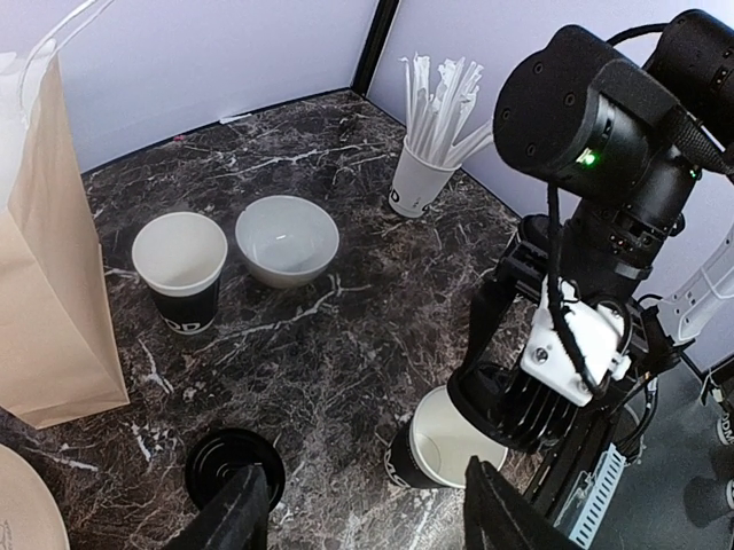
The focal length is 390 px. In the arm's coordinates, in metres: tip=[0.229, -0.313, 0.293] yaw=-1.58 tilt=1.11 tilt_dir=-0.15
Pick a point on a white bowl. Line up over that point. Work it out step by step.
White bowl: at (288, 240)
Spot straight below the gripper: (277, 523)
Offset right in the picture: about -0.020 m, ignoring height (the point only appears right of the landing spot because of the viewpoint)
Offset up in the picture: about 0.317 m
Picture right, in the arm's axes = (cos(yaw), sin(yaw)) = (cos(-1.58), sin(-1.58)) = (-0.009, -1.000)
Picture up, in the arm's axes = (-sin(yaw), cos(yaw)) = (1.000, -0.009)
Move = offset right * picture right + offset up * picture up = -0.020 * (-0.009, -1.000) + 0.317 * (1.000, -0.009) = (0.317, 0.017) m
Goal = tip + move = (0.229, -0.313) + (0.317, 0.017) = (0.546, -0.296) m
Distance to move = sqrt(0.317^2 + 0.017^2) = 0.317 m
Lined up before moving (within 0.02 m)? 0.317 >= 0.02, so no
